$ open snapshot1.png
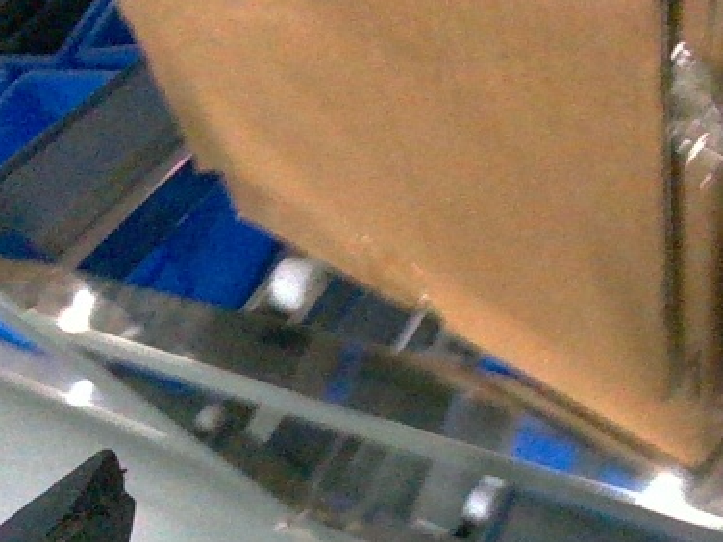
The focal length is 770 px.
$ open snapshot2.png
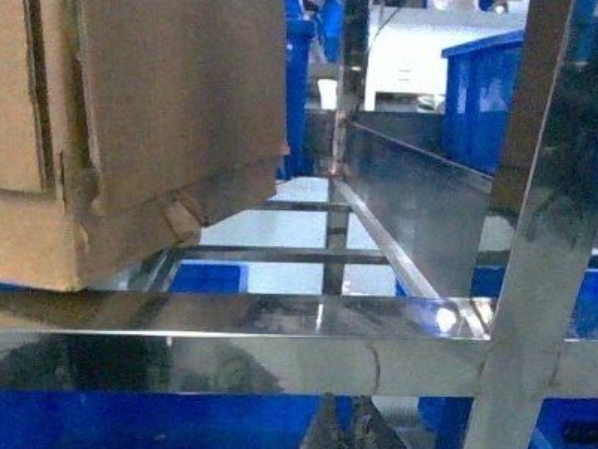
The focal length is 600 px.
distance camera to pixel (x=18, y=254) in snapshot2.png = 29.7 cm.
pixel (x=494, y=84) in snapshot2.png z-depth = 83.6 cm.
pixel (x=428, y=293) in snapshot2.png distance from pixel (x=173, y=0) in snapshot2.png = 27.3 cm.
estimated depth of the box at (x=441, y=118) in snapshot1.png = 23.0 cm.
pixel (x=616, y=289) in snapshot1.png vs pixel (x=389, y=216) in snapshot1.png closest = Pixel (x=616, y=289) in snapshot1.png.
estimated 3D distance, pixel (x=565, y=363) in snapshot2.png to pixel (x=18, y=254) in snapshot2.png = 28.6 cm.
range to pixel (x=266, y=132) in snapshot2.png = 54.4 cm.
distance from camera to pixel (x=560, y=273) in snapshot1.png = 24.0 cm.
